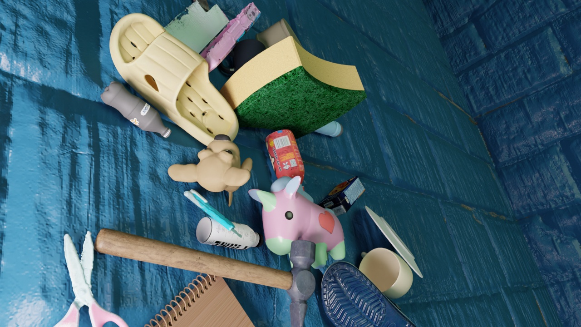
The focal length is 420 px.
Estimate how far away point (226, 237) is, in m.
0.637
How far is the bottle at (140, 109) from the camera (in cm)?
62.0
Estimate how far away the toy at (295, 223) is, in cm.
76.4
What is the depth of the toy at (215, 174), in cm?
66.9
